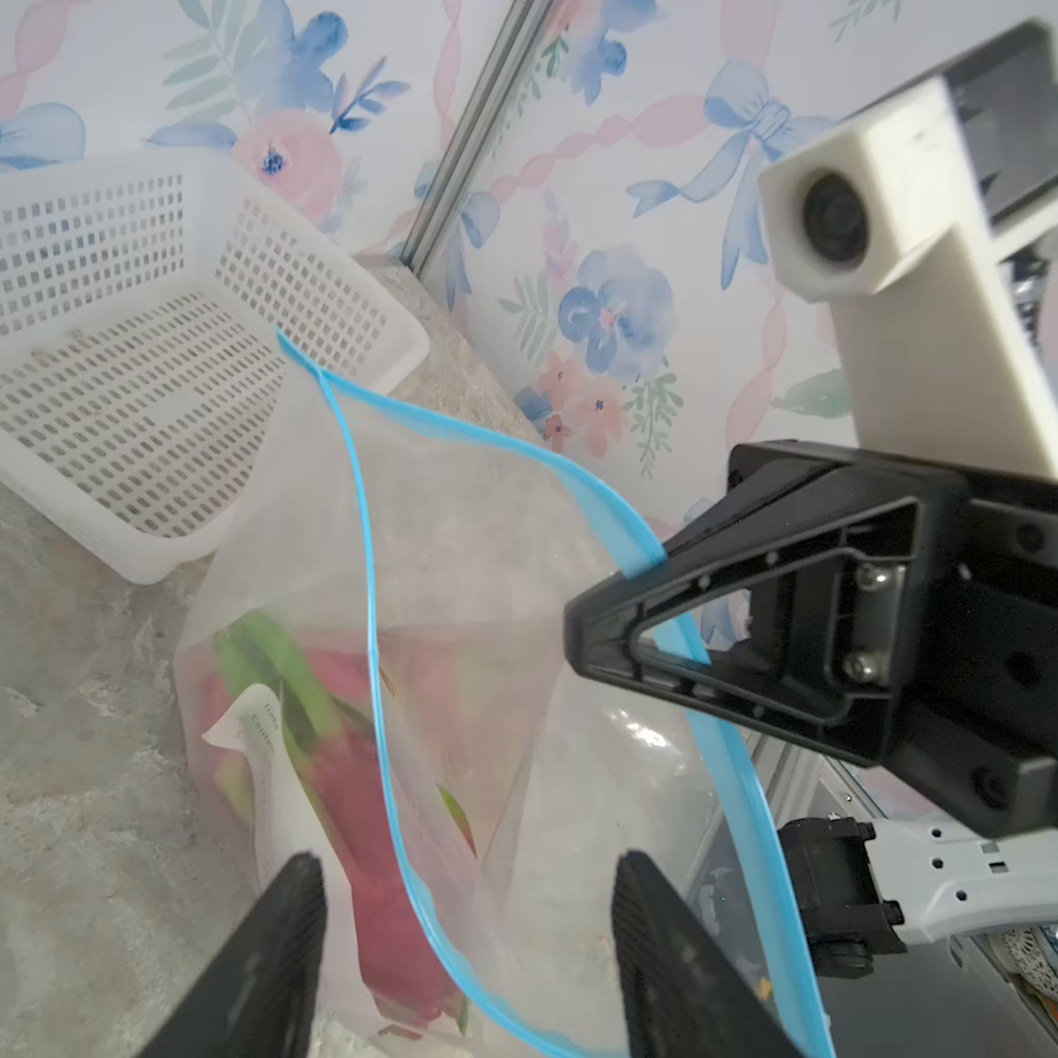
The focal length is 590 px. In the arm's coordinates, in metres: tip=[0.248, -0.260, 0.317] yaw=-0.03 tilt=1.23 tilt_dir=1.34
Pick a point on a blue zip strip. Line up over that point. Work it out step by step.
Blue zip strip: at (629, 538)
Where the gripper would land: (173, 1015)
Error right in the image: about 0.035 m
Error up in the image: about 0.070 m
Image right, in the arm's axes = (cos(yaw), sin(yaw)) = (cos(-0.03), sin(-0.03)) = (1.000, -0.030)
Image up, in the arm's axes = (-sin(yaw), cos(yaw)) = (0.030, 1.000)
Move = error right * image right + error up * image up = 0.035 * (1.000, -0.030) + 0.070 * (0.030, 1.000) = (0.037, 0.069) m
New position = tip + move = (0.248, -0.260) + (0.037, 0.069) = (0.285, -0.191) m
Length of the move = sqrt(0.037^2 + 0.069^2) = 0.078 m
Lined up before moving (within 0.02 m)? 0.078 >= 0.02, so no
